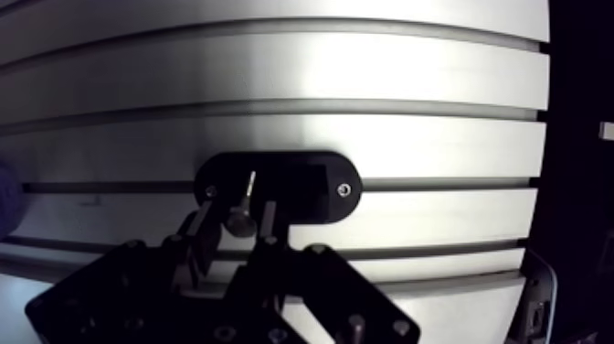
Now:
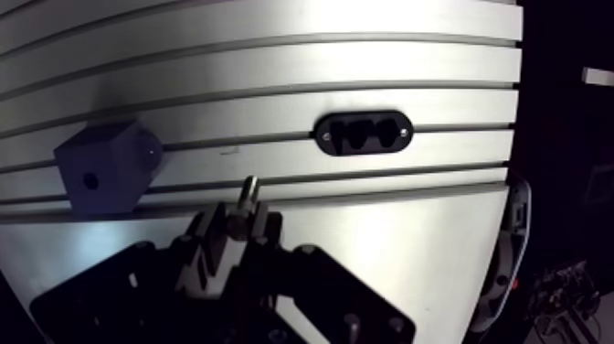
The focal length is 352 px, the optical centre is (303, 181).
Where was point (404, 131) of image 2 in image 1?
[343, 187]
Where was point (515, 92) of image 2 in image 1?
[541, 129]
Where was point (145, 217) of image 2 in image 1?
[13, 272]
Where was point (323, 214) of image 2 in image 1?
hidden
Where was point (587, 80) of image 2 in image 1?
[604, 136]
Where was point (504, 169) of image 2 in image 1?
[520, 251]
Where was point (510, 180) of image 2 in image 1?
[526, 268]
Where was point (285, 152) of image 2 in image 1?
[158, 211]
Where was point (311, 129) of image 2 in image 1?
[192, 178]
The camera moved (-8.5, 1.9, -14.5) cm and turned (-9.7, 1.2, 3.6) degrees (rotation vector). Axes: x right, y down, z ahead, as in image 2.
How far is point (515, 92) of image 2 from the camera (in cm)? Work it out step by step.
In image 1: (541, 129)
Lens distortion: too large to triangulate
Estimated depth ≈ 34.5 cm
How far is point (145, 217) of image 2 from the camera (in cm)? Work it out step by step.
In image 1: (13, 272)
Lens distortion: too large to triangulate
Estimated depth ≈ 38.9 cm
